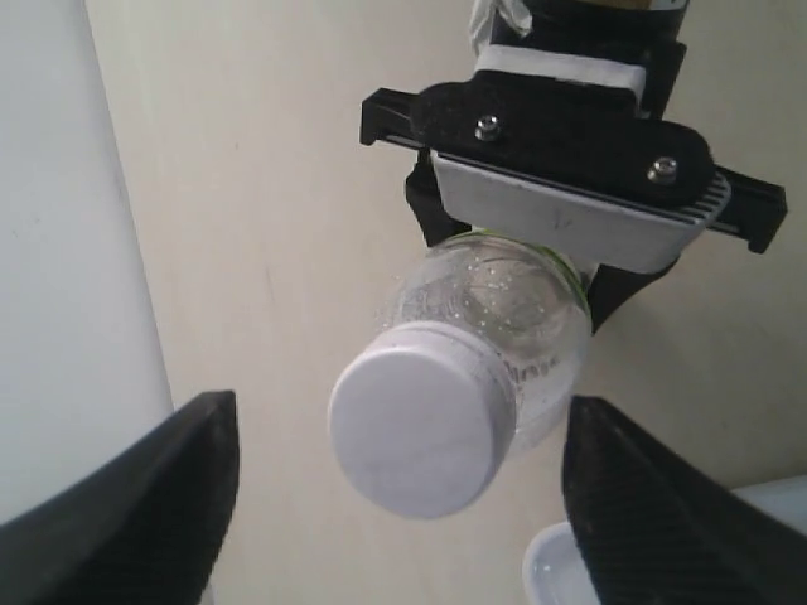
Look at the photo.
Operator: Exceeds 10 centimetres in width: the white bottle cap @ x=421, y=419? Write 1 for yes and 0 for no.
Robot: 0
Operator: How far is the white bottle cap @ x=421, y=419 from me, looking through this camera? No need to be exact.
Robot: The camera is 5 inches from the white bottle cap @ x=421, y=419.
